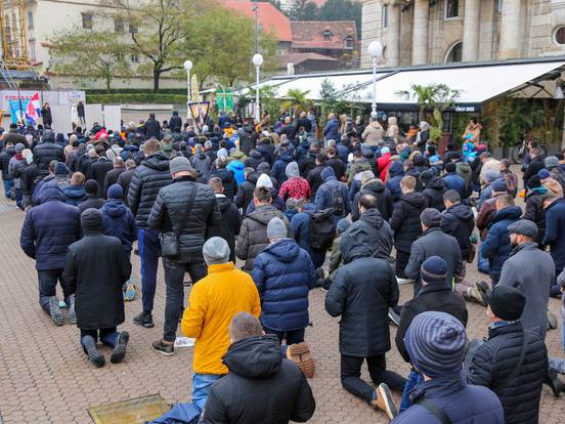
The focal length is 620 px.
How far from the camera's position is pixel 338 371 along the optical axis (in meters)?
6.87

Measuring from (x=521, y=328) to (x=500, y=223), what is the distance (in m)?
4.15

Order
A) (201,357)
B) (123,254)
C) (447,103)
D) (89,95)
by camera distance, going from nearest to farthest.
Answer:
(201,357), (123,254), (447,103), (89,95)

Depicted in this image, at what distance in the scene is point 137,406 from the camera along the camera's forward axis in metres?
6.09

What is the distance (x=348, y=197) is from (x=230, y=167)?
282 centimetres

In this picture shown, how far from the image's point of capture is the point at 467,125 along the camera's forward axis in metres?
22.0

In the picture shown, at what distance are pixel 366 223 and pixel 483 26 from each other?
29.9 m

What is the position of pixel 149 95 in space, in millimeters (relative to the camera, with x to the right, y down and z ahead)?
(-11855, -10392, 55685)

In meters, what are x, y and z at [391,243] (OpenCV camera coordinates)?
(1.25, 0.36, 7.12)

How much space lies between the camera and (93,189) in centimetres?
898

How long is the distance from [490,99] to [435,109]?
6.50 feet

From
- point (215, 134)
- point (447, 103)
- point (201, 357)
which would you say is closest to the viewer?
point (201, 357)

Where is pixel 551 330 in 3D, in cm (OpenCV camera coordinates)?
(345, 152, 796)

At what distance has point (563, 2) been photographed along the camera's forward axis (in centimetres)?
2794

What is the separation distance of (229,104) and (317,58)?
51.0 m

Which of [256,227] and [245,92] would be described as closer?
[256,227]

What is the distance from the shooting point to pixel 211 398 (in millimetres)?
3516

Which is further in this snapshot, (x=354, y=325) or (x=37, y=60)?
(x=37, y=60)

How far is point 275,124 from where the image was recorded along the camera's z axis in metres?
23.6

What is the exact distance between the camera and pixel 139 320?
324 inches

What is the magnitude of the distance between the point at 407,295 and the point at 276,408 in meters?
6.11

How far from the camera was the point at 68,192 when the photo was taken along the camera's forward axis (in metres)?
9.60

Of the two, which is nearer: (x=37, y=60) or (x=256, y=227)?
(x=256, y=227)
